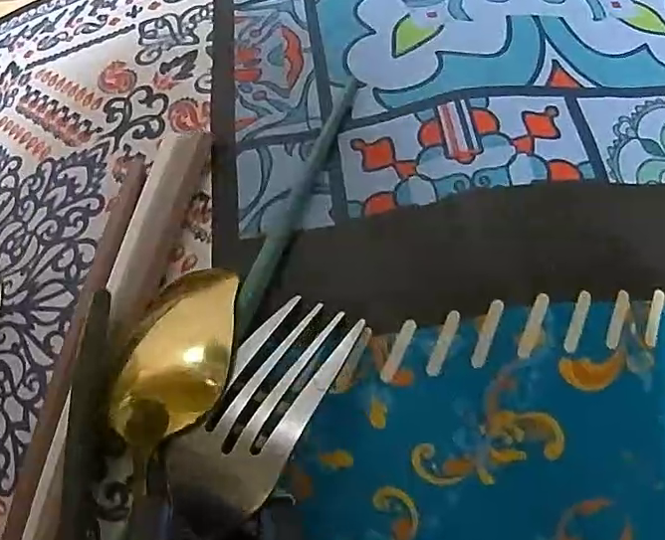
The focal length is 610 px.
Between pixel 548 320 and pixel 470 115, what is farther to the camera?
pixel 470 115

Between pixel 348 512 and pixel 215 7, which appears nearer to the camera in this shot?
pixel 348 512

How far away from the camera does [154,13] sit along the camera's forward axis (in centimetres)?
21.0

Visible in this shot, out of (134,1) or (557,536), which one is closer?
(557,536)

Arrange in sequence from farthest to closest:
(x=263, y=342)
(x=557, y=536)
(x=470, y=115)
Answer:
(x=470, y=115), (x=263, y=342), (x=557, y=536)

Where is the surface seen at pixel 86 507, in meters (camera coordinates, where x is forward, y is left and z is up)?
(0.130, 0.058, -0.056)

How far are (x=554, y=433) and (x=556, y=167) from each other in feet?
0.21

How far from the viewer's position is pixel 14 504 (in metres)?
0.14

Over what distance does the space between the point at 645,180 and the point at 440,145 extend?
2.11 inches

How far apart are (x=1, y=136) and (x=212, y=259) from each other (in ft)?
0.37

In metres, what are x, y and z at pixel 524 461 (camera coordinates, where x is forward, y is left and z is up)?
(0.117, -0.040, -0.037)

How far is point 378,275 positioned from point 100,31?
155mm

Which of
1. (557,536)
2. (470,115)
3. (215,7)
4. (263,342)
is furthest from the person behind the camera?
(215,7)

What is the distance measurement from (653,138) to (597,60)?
3.0 centimetres

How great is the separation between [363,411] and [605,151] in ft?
0.29

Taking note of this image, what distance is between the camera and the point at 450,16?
174 mm

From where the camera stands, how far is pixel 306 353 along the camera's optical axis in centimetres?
13.1

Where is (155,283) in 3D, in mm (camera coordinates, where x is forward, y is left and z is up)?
(155, 46, -3)

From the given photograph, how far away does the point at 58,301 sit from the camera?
0.526 feet

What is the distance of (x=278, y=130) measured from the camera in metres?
0.17

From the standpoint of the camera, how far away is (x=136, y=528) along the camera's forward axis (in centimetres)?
9.2

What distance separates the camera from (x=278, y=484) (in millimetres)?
114

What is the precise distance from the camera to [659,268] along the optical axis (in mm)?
129
